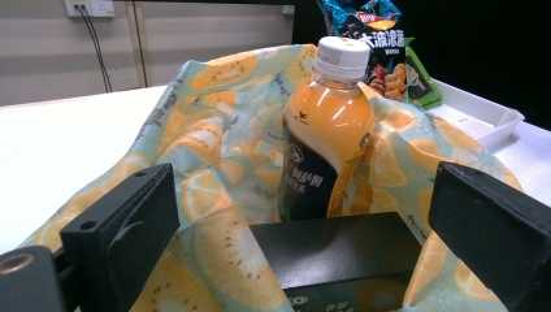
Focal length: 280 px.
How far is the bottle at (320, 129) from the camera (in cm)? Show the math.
True size ≈ 5.4 cm
Edge pixels: (284, 127), (369, 132)
Apparent size = √((369 - 284)² + (132 - 127)²) = 85 px
Distance from the camera = focal length · true size / apparent size = 280 · 5.4 / 85 = 17.8 cm
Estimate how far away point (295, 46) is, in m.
0.235
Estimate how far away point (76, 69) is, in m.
1.246
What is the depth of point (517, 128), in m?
0.499
